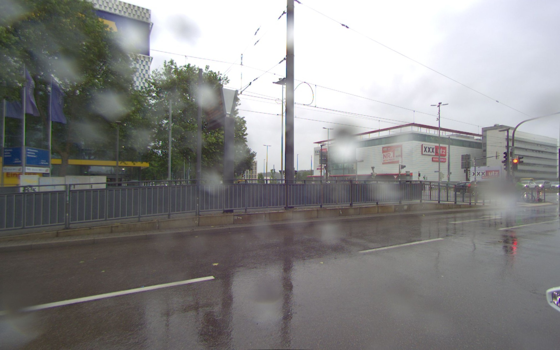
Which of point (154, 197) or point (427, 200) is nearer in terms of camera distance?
point (154, 197)

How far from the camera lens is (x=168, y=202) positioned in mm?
7435

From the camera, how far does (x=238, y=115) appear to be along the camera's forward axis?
40482 millimetres

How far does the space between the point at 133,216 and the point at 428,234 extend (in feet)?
39.8

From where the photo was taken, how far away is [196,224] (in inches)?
298

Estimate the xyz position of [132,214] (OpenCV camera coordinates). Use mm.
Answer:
(-3623, 871, 6944)

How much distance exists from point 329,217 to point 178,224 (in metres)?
4.67

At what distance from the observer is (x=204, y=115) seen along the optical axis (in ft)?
31.4

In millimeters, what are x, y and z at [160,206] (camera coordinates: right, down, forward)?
(-3105, 729, 7320)

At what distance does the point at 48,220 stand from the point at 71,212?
0.44 meters

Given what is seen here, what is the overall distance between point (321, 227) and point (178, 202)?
4.61m

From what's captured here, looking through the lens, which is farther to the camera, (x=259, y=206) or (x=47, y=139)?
(x=47, y=139)

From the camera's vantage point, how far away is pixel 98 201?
6635 mm

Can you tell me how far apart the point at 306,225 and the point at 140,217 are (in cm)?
469

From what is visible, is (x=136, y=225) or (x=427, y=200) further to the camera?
(x=427, y=200)

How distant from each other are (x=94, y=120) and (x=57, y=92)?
12.5ft

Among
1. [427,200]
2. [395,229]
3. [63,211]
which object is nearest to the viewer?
[63,211]

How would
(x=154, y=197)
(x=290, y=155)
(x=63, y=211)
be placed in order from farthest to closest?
(x=290, y=155), (x=154, y=197), (x=63, y=211)

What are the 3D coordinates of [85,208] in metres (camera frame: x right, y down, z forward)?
(-4.44, 0.68, 6.48)

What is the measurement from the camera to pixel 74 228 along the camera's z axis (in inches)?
248

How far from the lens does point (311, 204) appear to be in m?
10.0

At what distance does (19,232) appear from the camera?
579 cm

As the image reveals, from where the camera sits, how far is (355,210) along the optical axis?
10.7 meters
